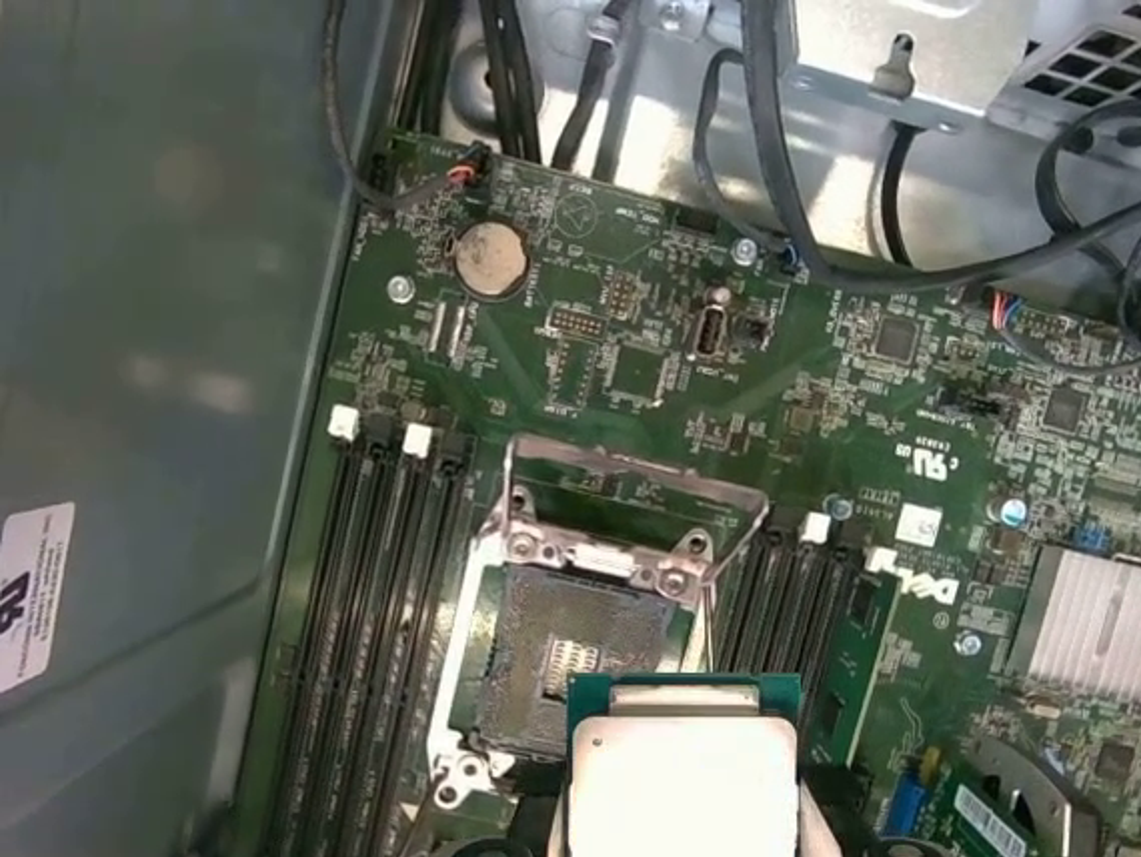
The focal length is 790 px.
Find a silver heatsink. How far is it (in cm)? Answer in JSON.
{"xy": [1101, 619], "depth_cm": 24.3}
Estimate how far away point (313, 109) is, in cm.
18.6
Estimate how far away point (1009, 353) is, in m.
0.24
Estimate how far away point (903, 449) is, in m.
0.25
